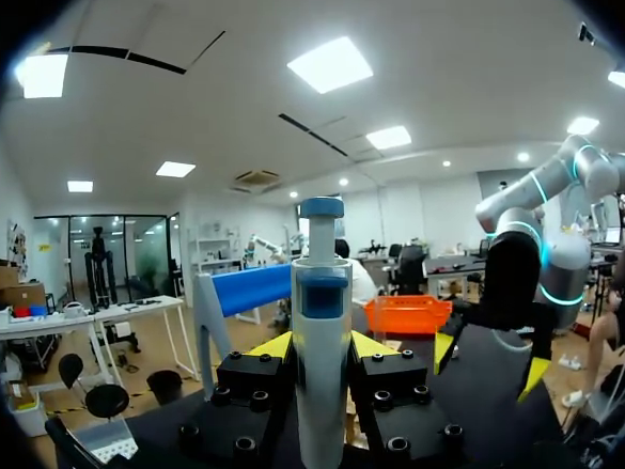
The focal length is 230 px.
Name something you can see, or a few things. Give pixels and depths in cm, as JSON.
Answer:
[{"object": "pipette", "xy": [322, 292], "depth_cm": 7.7}]

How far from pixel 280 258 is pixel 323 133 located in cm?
184.6

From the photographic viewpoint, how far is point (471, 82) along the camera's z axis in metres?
1.576

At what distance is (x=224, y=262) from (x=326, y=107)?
3.784 metres

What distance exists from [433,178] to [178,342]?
5.979 m

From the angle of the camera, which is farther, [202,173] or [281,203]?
[281,203]

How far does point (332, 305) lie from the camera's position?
0.076 meters

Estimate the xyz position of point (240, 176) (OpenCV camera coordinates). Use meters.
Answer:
(-1.416, -1.154, 4.250)

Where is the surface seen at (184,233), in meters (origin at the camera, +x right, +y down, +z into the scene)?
(-2.853, -0.062, 4.483)

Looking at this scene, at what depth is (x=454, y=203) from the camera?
4.582 metres

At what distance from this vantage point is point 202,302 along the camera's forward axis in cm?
29.7

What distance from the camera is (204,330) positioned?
31.0cm

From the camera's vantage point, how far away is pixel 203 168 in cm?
352.9

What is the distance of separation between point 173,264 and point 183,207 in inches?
68.91

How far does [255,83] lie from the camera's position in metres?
1.792

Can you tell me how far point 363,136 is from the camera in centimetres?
312.0

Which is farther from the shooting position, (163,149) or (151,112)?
(163,149)

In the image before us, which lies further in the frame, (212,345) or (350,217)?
(350,217)
